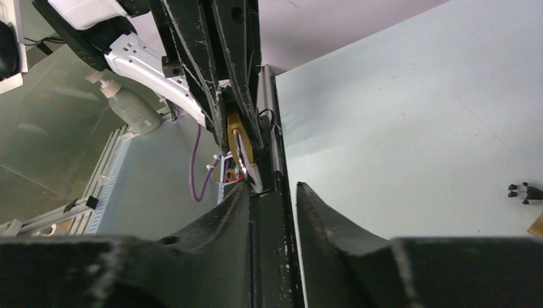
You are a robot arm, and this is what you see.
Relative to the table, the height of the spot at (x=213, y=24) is 32.2 centimetres.
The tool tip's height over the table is 26.2 centimetres.
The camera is 37.7 centimetres above the table.
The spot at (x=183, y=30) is 33.0 centimetres above the table.
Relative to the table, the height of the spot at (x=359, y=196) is 0.0 centimetres.
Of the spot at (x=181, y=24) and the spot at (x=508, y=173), the spot at (x=181, y=24) is higher.
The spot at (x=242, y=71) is 29.8 centimetres above the table.
